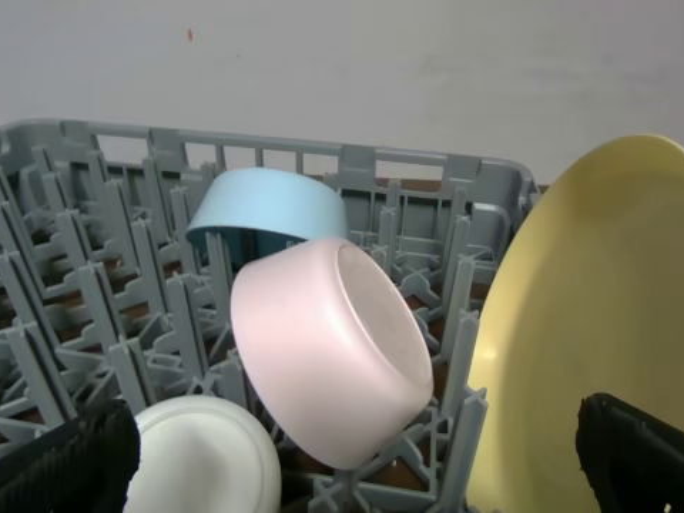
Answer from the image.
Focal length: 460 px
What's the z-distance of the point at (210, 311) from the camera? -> 321 mm
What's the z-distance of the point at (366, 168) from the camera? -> 397 mm
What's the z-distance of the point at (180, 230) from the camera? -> 370 mm
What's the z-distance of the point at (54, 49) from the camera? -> 516 mm
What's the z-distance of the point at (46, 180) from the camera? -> 387 mm
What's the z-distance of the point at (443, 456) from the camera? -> 258 mm
